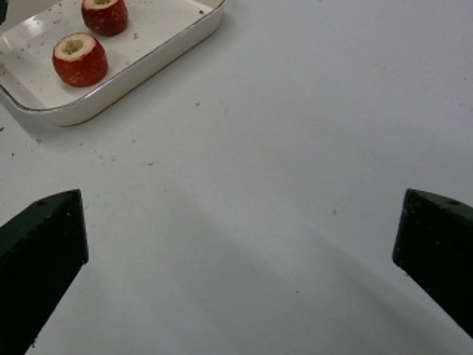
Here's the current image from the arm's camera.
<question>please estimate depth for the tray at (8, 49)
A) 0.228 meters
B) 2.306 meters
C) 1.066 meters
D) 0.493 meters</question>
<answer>A)</answer>
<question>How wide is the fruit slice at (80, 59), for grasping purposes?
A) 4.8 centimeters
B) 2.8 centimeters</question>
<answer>B)</answer>
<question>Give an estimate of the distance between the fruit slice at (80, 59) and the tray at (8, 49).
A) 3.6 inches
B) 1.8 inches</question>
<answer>A)</answer>
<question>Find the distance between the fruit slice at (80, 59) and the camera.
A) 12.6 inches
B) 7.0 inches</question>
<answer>B)</answer>
